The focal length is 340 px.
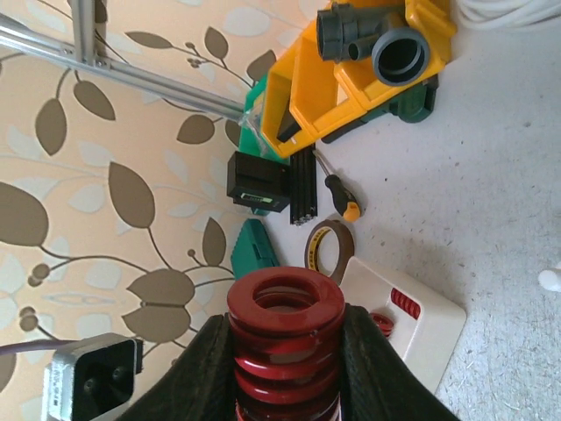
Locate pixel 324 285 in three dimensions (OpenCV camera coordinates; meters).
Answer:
(0.013, 0.022, 0.097)

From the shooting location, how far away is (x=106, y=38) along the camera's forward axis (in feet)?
2.11

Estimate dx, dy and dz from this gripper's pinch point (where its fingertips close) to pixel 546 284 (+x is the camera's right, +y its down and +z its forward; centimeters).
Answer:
(16.1, 1.2, 10.7)

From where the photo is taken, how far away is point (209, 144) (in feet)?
2.65

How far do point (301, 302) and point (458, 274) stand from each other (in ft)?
0.95

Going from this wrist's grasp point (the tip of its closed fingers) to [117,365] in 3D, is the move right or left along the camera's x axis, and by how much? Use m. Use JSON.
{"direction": "left", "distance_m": 0.111}

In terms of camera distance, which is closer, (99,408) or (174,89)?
(99,408)

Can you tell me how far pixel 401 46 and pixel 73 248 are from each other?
64.7cm

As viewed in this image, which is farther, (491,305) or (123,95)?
(123,95)

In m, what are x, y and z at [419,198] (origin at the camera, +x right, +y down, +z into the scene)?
(0.163, -0.012, 0.392)

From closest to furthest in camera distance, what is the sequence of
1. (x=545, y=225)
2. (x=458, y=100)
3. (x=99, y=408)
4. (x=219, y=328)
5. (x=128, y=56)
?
(x=219, y=328) < (x=99, y=408) < (x=545, y=225) < (x=458, y=100) < (x=128, y=56)

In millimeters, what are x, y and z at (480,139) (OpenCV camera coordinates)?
(203, -70, 337)

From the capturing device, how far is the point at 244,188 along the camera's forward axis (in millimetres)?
609

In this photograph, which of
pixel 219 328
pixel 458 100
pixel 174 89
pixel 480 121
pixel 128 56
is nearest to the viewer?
pixel 219 328

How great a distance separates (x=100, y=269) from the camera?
66.3 cm

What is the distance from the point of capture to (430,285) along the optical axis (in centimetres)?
35.8

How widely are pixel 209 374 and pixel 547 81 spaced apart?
0.36 meters

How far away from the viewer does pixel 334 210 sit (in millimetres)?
532

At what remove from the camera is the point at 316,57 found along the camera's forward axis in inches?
22.09

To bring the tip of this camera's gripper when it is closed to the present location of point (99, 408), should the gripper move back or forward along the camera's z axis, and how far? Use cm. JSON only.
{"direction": "forward", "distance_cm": 12.4}

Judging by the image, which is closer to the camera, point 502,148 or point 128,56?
point 502,148

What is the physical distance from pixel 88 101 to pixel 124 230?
27.8 cm

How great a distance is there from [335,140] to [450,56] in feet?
0.71

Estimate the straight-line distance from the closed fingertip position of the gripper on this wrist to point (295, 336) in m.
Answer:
0.02

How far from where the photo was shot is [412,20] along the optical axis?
349 millimetres

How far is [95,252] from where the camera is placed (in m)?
0.66
